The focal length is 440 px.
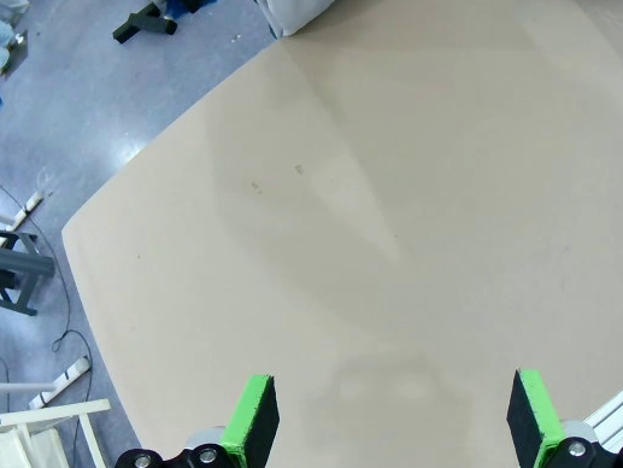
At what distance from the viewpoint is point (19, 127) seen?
2.17 metres

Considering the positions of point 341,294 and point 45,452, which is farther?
point 45,452

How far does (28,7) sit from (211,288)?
3472 millimetres

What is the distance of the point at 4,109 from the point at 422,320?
3.01 meters

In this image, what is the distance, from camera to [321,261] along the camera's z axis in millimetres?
467

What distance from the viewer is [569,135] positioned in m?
0.40

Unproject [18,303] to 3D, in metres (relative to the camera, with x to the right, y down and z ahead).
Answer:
(-1.416, 0.328, 1.755)

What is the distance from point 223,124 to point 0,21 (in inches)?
119.72

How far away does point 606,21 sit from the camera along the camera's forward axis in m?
0.40

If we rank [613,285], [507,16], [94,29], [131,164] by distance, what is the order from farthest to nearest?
[94,29]
[131,164]
[507,16]
[613,285]

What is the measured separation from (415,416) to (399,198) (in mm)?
225

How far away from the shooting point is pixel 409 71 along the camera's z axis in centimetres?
47.8

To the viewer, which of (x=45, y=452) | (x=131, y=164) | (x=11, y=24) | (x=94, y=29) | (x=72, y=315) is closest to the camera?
(x=131, y=164)

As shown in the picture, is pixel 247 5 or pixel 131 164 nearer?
pixel 131 164

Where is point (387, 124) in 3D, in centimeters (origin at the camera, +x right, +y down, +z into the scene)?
(8.5, -12.2, 47.3)

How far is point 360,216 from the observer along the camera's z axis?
1.515 ft

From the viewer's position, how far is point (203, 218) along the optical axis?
531mm

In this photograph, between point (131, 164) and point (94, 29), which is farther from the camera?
point (94, 29)

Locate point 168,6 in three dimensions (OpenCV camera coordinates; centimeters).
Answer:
(-72.7, -114.7, 191.5)

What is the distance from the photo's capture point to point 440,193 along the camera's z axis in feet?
1.44

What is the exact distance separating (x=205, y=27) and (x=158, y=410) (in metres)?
1.76

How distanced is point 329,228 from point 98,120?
6.106 ft

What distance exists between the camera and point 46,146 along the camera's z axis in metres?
2.02
